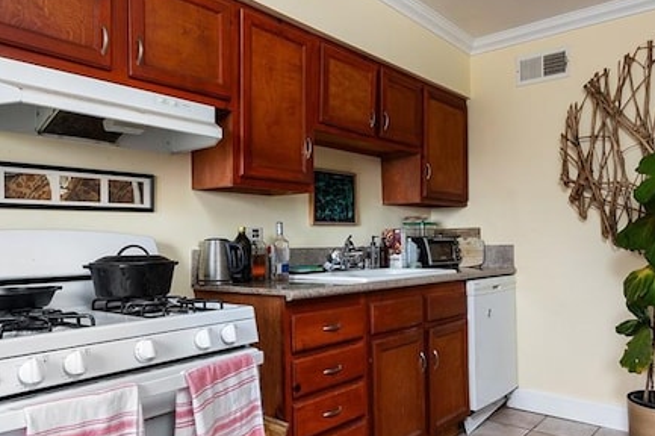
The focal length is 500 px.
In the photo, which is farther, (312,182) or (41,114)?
(312,182)

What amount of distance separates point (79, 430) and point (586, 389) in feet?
9.55

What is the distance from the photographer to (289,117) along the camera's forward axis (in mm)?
2307

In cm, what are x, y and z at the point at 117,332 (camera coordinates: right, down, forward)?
(-53, 29, 131)

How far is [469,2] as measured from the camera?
2.97m

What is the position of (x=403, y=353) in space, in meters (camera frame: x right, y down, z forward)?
(0.37, 0.65, 2.38)

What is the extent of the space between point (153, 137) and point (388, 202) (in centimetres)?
170

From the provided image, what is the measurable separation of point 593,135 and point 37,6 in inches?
114

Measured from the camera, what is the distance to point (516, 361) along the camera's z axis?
10.7 feet

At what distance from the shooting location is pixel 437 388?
258 cm

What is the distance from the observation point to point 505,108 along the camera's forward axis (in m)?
3.43

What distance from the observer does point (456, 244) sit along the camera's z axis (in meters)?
3.30

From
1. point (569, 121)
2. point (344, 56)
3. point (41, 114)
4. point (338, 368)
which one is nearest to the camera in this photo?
point (41, 114)

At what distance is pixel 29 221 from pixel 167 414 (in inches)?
34.1

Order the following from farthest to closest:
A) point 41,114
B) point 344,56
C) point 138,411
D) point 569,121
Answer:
point 569,121, point 344,56, point 41,114, point 138,411

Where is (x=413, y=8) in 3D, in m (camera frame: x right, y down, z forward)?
(0.52, -1.25, 2.98)

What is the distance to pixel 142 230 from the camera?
208 centimetres

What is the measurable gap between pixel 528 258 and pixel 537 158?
0.67m

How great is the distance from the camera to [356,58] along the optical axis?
268 cm

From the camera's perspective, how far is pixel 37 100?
1.47 m

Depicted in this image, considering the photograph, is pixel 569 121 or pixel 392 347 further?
pixel 569 121

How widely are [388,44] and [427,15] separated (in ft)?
1.49
